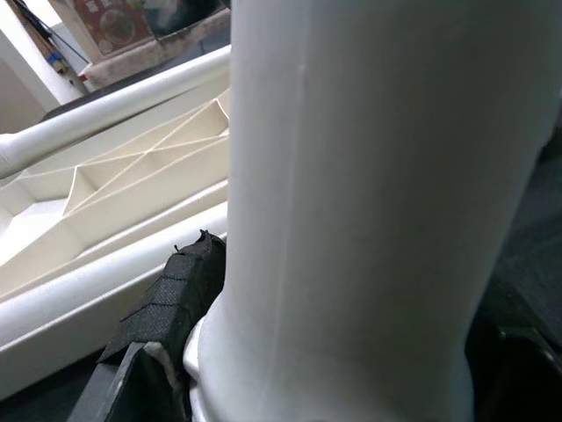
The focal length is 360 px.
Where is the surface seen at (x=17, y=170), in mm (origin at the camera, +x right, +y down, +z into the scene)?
(-300, -44, 395)

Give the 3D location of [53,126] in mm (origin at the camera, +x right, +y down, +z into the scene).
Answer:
(-255, -92, 388)

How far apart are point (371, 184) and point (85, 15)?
3.818 feet

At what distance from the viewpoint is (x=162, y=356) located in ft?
0.205

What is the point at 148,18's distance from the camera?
0.955m

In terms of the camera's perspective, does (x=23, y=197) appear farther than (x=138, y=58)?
No

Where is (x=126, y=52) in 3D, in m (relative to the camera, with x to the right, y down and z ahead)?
(-0.448, -0.443, 0.995)

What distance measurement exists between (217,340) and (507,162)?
0.179 ft

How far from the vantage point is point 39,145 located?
15.08 inches

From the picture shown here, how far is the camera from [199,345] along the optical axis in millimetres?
66

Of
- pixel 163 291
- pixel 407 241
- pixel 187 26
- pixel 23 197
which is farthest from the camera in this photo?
pixel 187 26

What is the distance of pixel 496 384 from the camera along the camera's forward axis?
67mm

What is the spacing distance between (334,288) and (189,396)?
0.118 feet

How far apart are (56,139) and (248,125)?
41.0cm

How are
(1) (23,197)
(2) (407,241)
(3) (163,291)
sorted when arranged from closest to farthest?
(2) (407,241) < (3) (163,291) < (1) (23,197)

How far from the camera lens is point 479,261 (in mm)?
58

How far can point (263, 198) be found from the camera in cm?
5.9

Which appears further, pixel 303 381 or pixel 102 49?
pixel 102 49

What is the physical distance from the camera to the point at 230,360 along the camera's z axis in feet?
0.207

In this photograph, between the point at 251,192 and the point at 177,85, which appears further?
the point at 177,85

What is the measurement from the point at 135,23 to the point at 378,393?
1142mm

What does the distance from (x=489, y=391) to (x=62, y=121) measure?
449 mm

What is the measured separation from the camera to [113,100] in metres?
0.396
